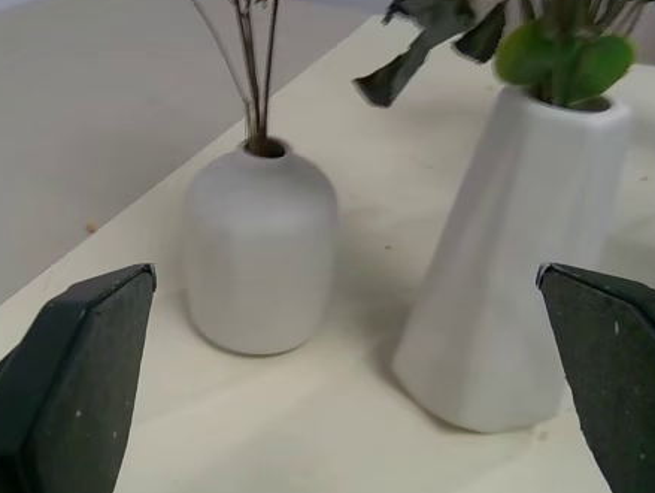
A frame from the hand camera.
Prompt: Point to the short round white vase, then give the depth in mm. (Use 'n/a' if it's out of view.)
Response: x=261, y=250, 252 mm

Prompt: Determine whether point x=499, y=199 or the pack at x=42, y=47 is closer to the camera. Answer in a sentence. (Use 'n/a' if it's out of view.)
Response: n/a

Prompt: How much extra depth does point x=397, y=359 have over point x=490, y=250, in mm? Answer in a sentence.
Response: Point x=397, y=359 sits 44 mm further back.

